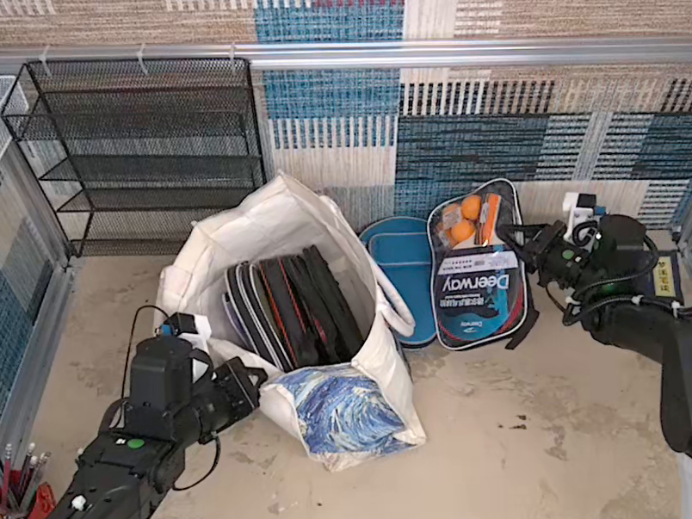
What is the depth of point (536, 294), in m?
0.969
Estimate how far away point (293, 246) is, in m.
1.020
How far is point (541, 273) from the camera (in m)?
0.972
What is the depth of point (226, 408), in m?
0.749
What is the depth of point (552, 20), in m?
0.943
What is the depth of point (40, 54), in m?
0.931
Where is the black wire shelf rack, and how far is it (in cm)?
(120, 150), 111.0 cm
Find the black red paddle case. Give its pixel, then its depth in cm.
(298, 310), 91.7 cm
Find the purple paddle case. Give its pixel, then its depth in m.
(244, 305), 0.891 m
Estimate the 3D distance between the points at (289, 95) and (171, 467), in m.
0.639
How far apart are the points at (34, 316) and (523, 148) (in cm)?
92.1
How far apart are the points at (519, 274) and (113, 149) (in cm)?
70.3
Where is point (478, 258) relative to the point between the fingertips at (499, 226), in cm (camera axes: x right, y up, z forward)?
-3.3, -5.0, 0.3
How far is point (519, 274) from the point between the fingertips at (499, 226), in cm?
9.4
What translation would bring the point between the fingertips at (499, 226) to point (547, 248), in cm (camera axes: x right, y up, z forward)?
5.1, -4.1, -8.3
